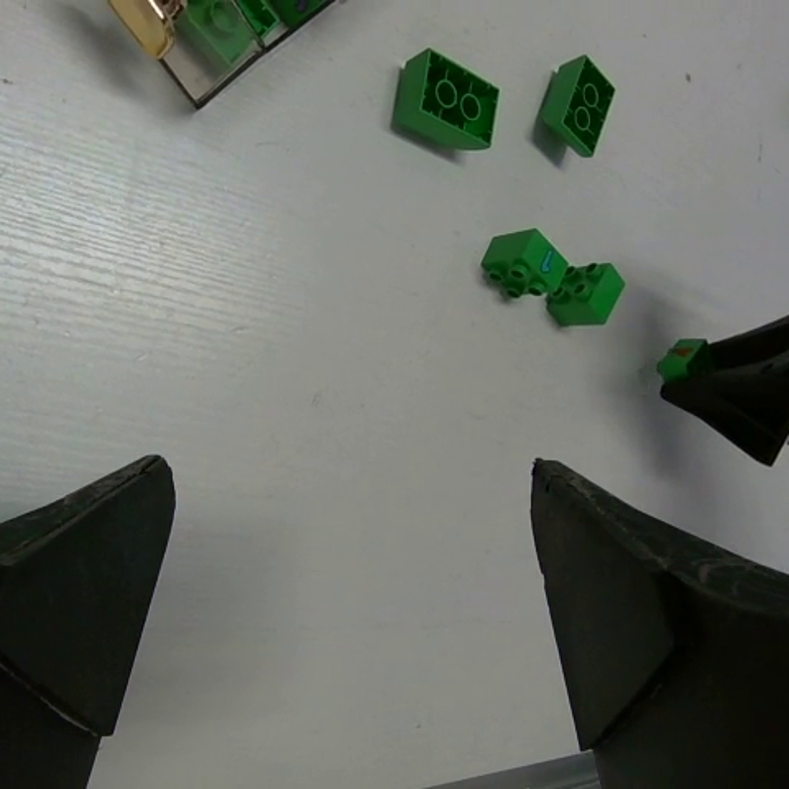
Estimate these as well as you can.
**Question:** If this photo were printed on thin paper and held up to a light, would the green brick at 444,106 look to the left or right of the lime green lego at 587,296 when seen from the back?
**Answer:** right

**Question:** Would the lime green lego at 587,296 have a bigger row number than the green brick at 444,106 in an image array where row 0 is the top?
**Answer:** yes

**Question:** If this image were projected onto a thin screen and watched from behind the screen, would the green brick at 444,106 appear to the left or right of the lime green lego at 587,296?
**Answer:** right

